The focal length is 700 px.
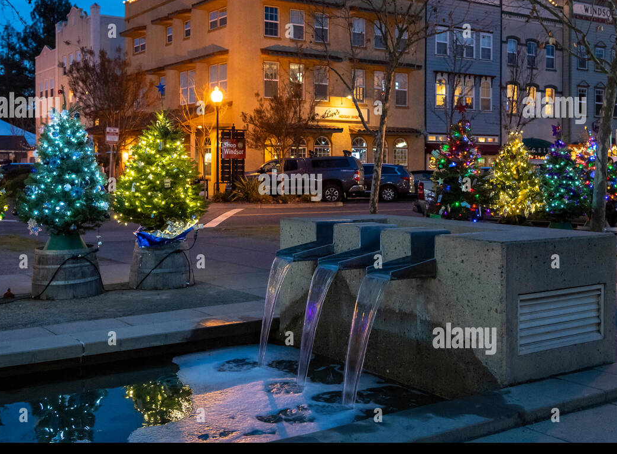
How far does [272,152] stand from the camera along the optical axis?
35.6 metres

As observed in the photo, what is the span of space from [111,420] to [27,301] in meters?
4.02

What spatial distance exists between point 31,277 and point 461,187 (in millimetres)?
8815

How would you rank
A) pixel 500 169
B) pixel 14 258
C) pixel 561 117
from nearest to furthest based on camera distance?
1. pixel 14 258
2. pixel 500 169
3. pixel 561 117

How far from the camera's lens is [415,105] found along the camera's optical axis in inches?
1638

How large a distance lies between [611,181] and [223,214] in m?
13.1

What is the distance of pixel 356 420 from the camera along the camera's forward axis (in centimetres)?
553

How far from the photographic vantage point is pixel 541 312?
5.64 meters

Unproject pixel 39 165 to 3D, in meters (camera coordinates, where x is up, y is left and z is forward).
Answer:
(0.83, 3.68, 9.41)

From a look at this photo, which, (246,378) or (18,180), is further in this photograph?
(18,180)

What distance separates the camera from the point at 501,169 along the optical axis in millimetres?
17105

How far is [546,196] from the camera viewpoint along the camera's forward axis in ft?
51.0

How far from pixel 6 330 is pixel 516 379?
17.3 feet

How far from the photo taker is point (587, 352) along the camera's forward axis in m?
5.90

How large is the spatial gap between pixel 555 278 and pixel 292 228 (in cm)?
312

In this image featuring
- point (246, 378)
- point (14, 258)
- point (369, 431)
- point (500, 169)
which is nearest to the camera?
point (369, 431)

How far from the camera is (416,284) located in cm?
618

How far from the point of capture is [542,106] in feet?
150

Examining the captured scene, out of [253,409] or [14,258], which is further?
[14,258]

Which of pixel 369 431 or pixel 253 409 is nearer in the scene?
pixel 369 431

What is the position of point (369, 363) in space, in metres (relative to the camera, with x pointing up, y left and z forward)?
(-1.32, -0.59, 6.78)

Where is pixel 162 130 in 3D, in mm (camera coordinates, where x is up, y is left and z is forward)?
(1489, 2254, 10650)

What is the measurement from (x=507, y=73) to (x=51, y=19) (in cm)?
5370
